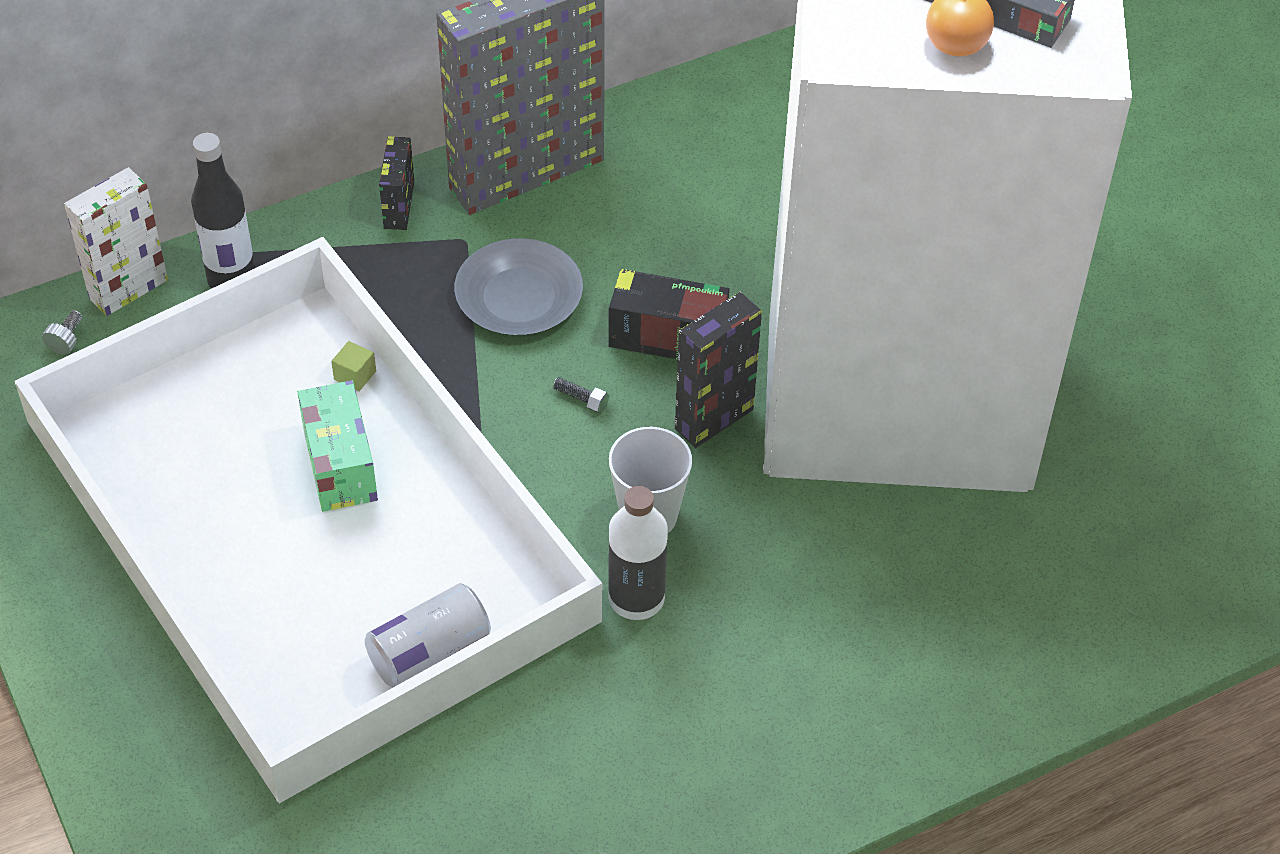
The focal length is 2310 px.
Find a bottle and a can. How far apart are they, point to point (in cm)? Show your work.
Bottle: at (637, 556), depth ≈ 242.3 cm
Can: at (427, 634), depth ≈ 242.6 cm
Gap across the image ≈ 23.6 cm
Depth gap = 242.6 - 242.3 = 0.3 cm
Distance = √(gap across the image² + depth gap²) = √(23.6² + 0.3²) = 23.6 cm
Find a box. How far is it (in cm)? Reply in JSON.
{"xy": [717, 369], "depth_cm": 257.8}
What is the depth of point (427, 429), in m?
2.671
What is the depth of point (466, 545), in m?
2.572
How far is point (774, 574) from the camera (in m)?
2.558
